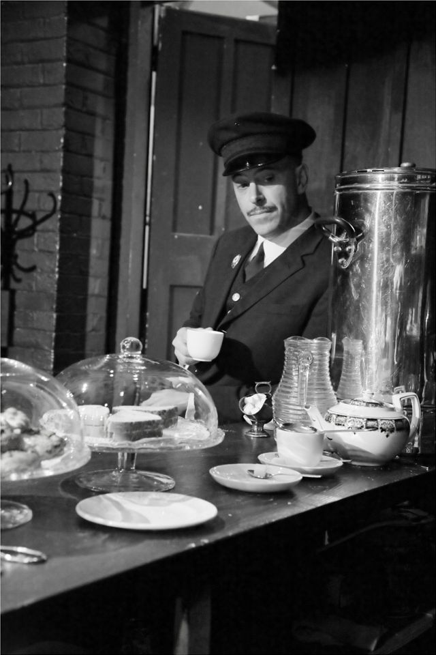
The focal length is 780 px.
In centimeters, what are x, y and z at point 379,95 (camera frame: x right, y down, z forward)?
(56, -80, 271)

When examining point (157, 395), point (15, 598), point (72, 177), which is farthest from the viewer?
point (72, 177)

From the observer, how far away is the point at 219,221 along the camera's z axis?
3543 millimetres

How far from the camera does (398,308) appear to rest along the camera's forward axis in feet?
5.49

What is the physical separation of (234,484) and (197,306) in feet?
4.55

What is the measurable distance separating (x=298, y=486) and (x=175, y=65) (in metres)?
2.58

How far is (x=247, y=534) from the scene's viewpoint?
105 cm

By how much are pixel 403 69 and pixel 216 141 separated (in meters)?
0.74

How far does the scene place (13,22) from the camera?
11.1 ft

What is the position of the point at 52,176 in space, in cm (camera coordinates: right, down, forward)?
(-70, -64, 331)

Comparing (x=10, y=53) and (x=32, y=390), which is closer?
(x=32, y=390)

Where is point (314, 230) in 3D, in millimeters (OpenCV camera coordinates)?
(293, -295, 2371)

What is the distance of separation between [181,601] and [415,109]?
205 centimetres

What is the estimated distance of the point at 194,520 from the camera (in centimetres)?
102

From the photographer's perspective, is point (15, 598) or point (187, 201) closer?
point (15, 598)

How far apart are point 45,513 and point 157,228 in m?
2.52

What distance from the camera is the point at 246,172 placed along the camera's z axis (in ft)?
7.68

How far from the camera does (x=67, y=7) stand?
10.6 feet

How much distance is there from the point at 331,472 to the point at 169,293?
7.26 ft

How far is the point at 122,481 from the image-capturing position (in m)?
1.24

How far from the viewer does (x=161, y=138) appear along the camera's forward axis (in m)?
3.47

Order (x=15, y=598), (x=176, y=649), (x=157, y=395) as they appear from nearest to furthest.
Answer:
(x=15, y=598) → (x=176, y=649) → (x=157, y=395)
